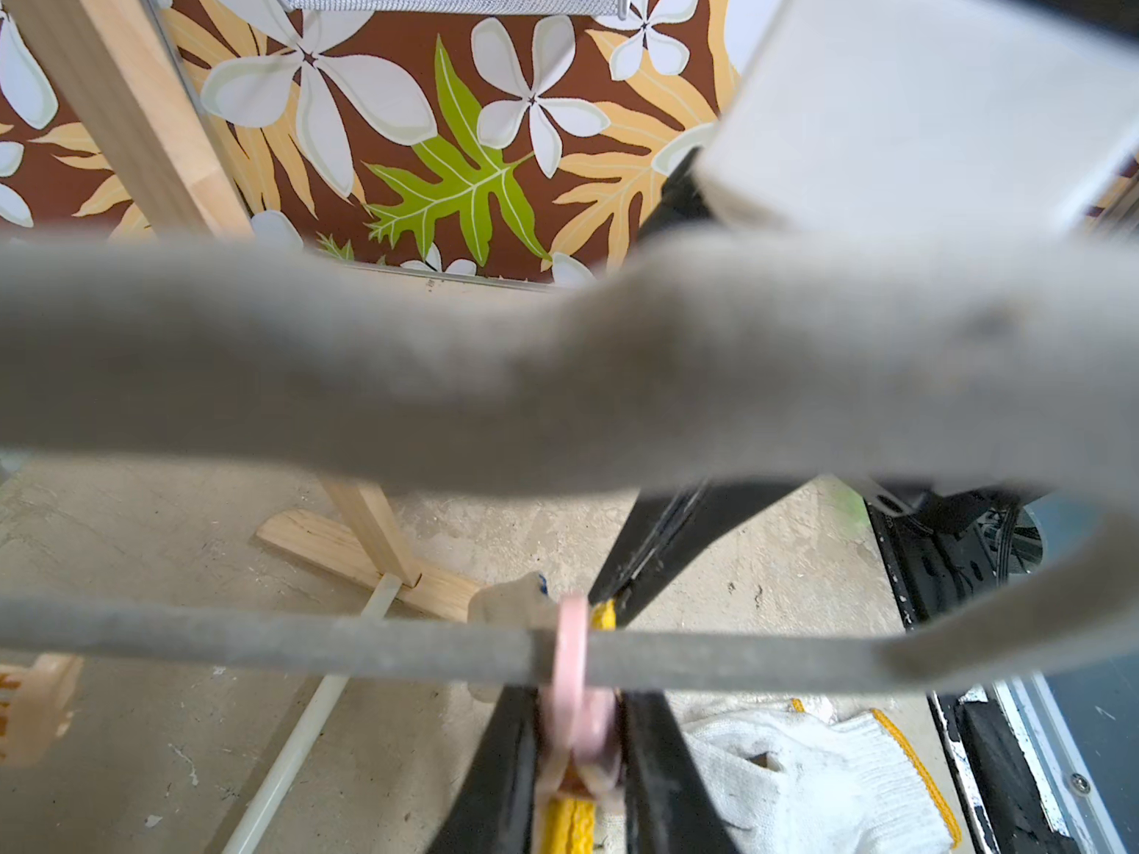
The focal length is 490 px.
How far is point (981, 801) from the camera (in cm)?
31.3
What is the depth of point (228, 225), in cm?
14.0
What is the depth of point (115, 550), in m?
0.357
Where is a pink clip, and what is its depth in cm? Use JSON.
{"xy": [577, 711], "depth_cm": 6.3}
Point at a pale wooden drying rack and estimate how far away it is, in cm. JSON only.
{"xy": [83, 16], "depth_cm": 10.0}
